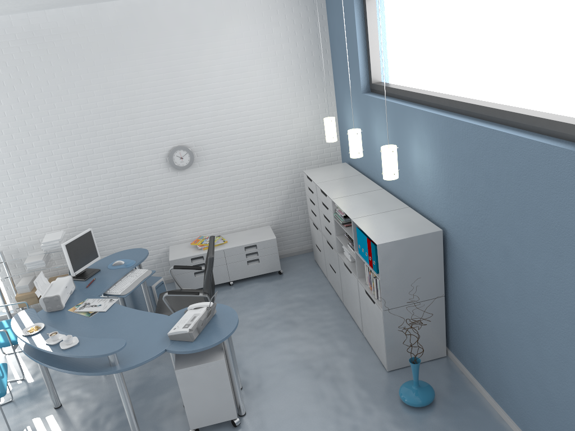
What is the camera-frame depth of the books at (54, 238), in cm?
543.5
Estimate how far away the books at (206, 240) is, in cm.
580.5
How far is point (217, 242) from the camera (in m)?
5.818
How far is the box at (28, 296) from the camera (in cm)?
554.2
